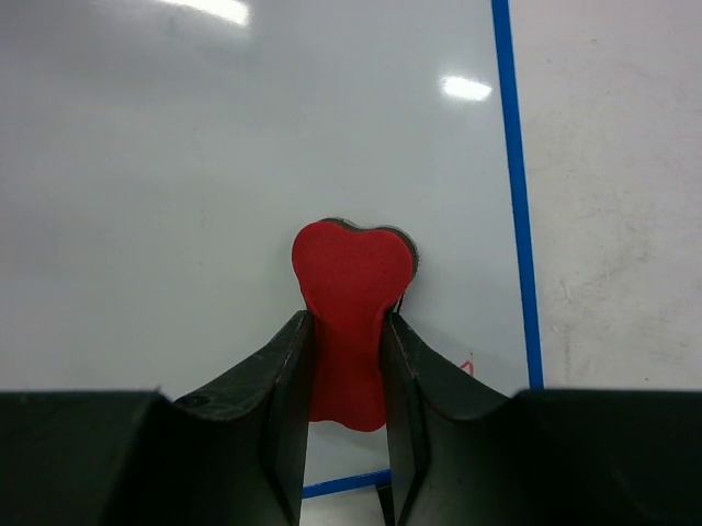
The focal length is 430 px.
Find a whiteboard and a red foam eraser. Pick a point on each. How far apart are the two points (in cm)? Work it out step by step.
Whiteboard: at (177, 134), depth ≈ 14.9 cm
Red foam eraser: at (354, 271), depth ≈ 13.4 cm
Gap across the image ≈ 7.7 cm
Depth gap = 14.9 - 13.4 = 1.5 cm
Straight-line distance = √(gap across the image² + depth gap²) = √(7.7² + 1.5²) = 7.8 cm
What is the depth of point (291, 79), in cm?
14.6
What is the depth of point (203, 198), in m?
0.152
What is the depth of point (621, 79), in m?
0.290
